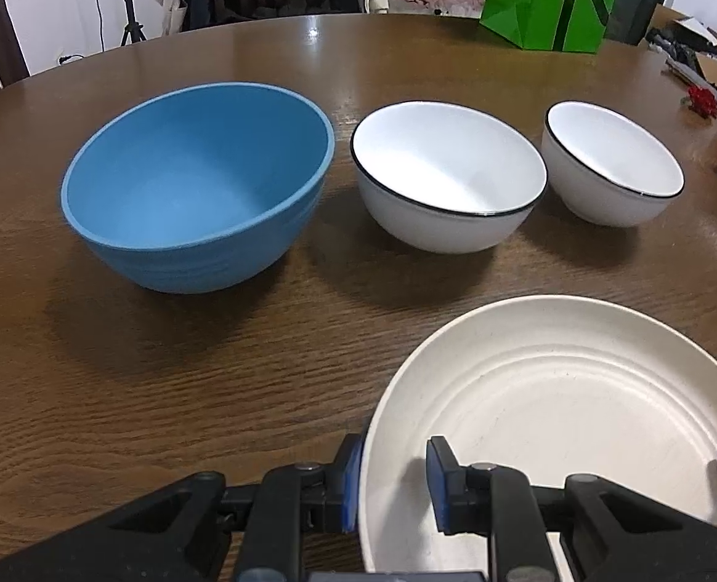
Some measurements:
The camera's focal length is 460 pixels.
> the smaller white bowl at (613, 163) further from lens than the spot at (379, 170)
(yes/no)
yes
